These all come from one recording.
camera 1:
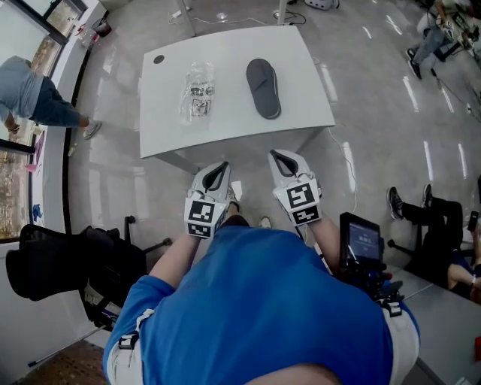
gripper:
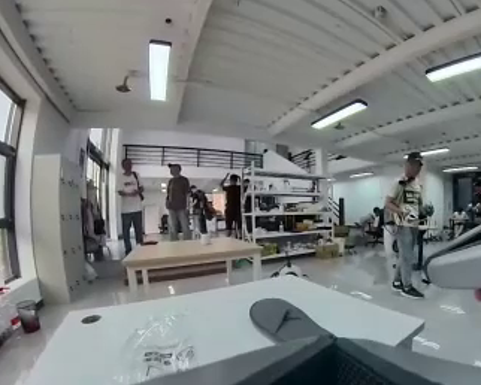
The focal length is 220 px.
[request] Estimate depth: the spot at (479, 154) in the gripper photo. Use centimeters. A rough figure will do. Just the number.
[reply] 345
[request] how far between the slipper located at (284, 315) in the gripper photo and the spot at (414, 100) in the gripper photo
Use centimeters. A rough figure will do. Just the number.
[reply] 401
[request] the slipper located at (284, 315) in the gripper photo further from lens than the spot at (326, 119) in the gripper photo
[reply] no
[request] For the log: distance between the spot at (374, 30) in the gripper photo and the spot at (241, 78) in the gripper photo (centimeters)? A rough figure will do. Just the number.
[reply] 187
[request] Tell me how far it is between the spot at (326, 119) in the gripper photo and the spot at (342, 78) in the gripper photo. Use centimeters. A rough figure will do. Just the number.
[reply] 76
